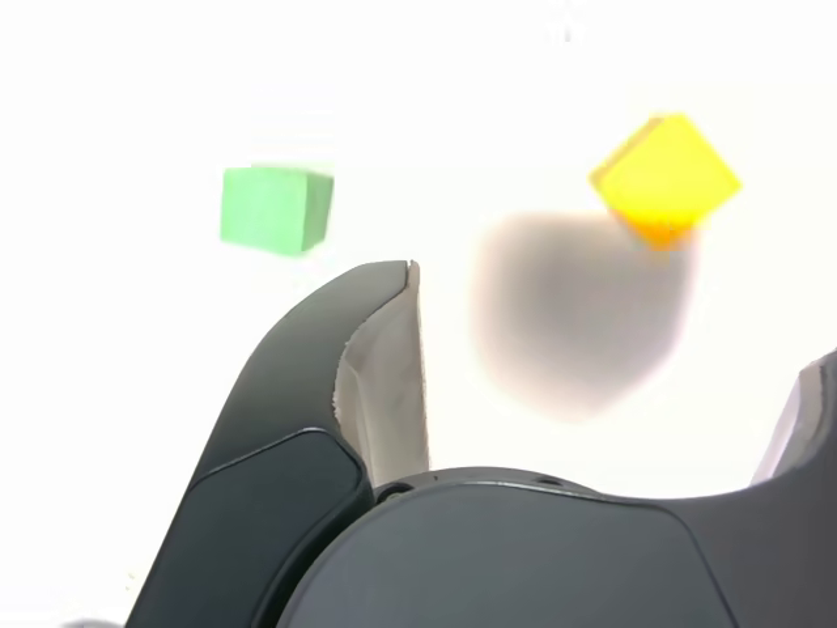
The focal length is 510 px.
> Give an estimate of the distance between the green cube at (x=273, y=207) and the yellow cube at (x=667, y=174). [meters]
Around 0.167m
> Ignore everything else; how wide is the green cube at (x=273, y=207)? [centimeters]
Around 4.8cm
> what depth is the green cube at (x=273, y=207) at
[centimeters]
Around 22.3cm
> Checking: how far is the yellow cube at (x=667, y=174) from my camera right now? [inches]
Around 8.3in
